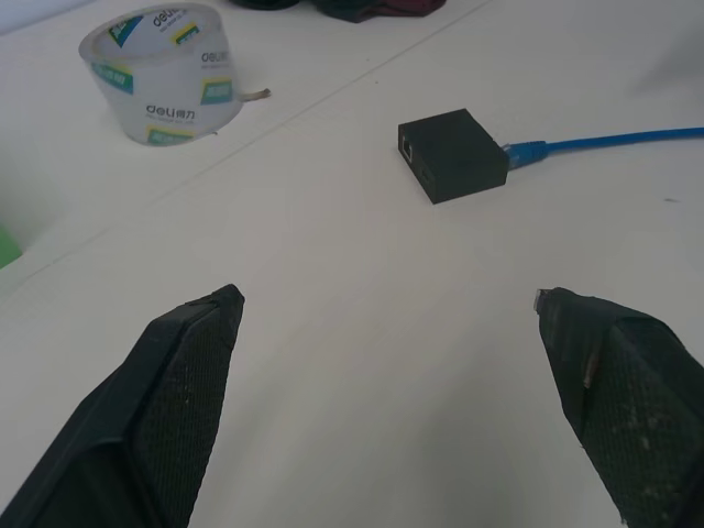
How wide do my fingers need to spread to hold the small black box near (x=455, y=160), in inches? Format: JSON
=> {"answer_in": 1.9}
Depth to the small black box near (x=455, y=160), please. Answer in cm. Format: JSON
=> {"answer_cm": 23.6}
